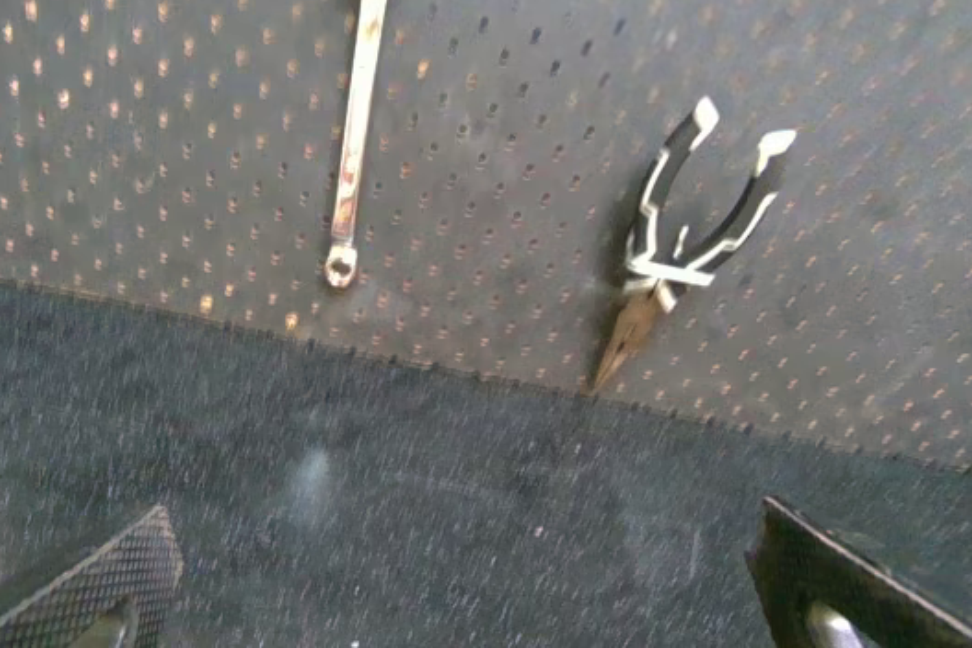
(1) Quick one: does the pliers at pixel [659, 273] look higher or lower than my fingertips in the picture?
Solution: Higher.
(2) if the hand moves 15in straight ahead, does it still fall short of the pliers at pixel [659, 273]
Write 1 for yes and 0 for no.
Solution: 0
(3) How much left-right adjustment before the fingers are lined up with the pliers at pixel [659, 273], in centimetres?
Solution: Right by 9.6cm.
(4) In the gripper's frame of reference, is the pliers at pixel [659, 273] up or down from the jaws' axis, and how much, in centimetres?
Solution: Down by 4.4cm.
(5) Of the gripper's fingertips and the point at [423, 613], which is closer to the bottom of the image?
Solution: The point at [423, 613].
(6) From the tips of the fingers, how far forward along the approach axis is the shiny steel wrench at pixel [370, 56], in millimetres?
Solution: 247mm.
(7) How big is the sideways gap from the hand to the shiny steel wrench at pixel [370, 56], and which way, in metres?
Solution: Left by 0.055m.
